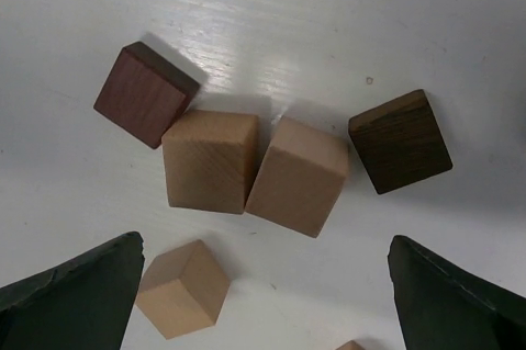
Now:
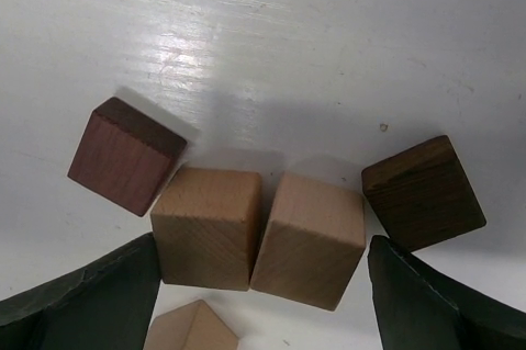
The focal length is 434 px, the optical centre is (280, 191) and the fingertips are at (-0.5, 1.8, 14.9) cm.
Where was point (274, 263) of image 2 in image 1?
[268, 187]
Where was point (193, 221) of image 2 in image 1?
[199, 144]
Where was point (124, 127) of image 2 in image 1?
[148, 64]
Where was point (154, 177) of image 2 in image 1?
[169, 112]
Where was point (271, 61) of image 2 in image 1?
[277, 16]
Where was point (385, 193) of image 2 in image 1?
[367, 134]
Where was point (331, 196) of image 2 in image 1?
[321, 137]
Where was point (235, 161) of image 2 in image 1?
[238, 105]
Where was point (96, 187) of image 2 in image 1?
[117, 119]
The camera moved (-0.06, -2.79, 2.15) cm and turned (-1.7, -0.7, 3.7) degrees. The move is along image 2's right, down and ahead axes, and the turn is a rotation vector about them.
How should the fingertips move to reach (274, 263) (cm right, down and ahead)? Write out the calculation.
In image 1: (268, 187)
Lens distortion: small
Without the rotation = (268, 187) rotated by (1.7, 0.7, -3.7) degrees = (273, 175)
Shift in y = 175 − 263 = -88 px
Pixels from centre = 175 − 191 = -16 px
Depth = (focal length × move down − pixels from centre × move ahead) / shift = (434 × (-2.79) − (-16) × 2.15) / (-88) = (-1210.86 − (-34.4)) / (-88) = -1176.46 / (-88) = 13.4 cm
Right of the camera = (x − centre x) × depth / focal length = (274 − 280) × 13.4 / 434 = -0.2 cm
Down from the camera = (y − centre y) × depth / focal length = (263 − 191) × 13.4 / 434 = 2.2 cm
From the fingertips = (right, down, depth) − fingertips = (-0.2, 2.2, 13.4) − (-0.5, 1.8, 14.9) = (0.3, 0.4, -1.5) cm
Between the fingers? yes
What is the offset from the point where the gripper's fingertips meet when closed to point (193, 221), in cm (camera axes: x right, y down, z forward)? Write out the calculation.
In image 1: (199, 144)
Lens distortion: small
Without the rotation = (199, 144) rotated by (1.7, 0.7, -3.7) degrees = (201, 136)
Shift in y = 136 − 221 = -85 px
Pixels from centre = 136 − 191 = -55 px
Depth = (focal length × move down − pixels from centre × move ahead) / shift = (434 × (-2.79) − (-55) × 2.15) / (-85) = (-1210.86 − (-118.25)) / (-85) = -1092.61 / (-85) = 12.9 cm
Right of the camera = (x − centre x) × depth / focal length = (193 − 280) × 12.9 / 434 = -2.6 cm
Down from the camera = (y − centre y) × depth / focal length = (221 − 191) × 12.9 / 434 = 0.9 cm
From the fingertips = (right, down, depth) − fingertips = (-2.6, 0.9, 12.9) − (-0.5, 1.8, 14.9) = (-2.1, -0.9, -2.0) cm
Between the fingers? no
